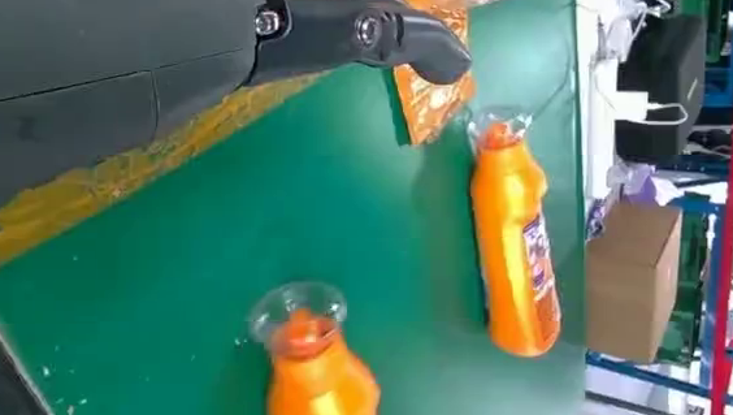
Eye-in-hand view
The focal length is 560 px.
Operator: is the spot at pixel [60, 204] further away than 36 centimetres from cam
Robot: no
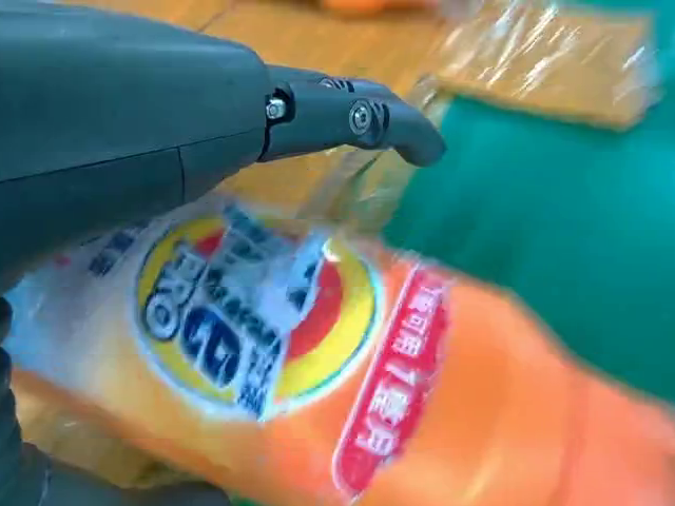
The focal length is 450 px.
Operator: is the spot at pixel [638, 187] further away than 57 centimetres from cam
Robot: no
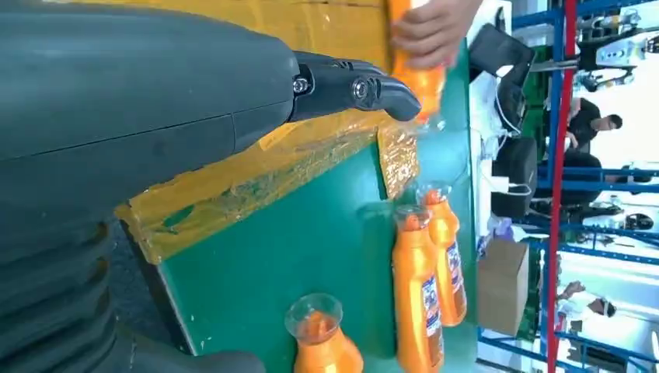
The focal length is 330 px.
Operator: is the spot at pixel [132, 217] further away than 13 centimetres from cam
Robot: yes
